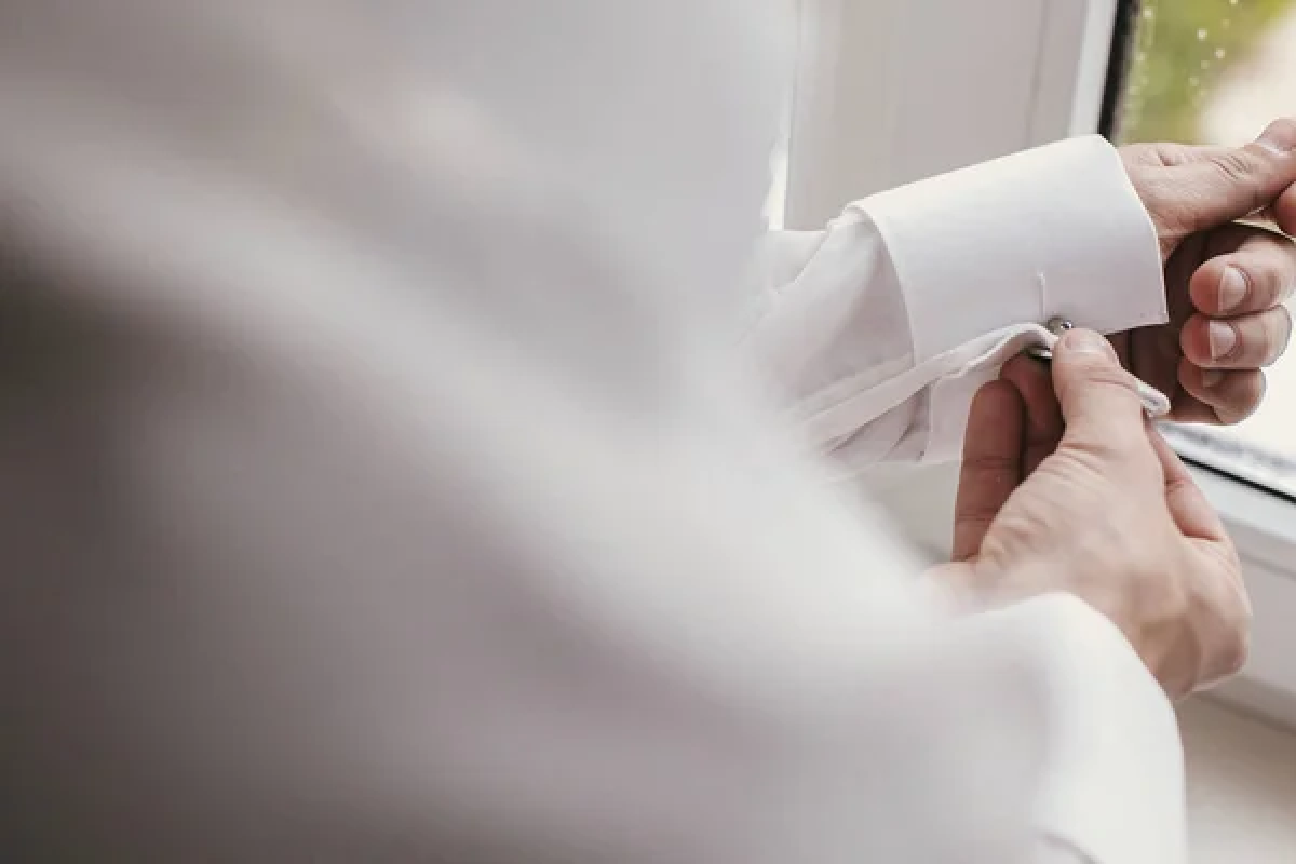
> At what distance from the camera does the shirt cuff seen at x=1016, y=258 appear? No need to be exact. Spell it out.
Seventy-four centimetres.
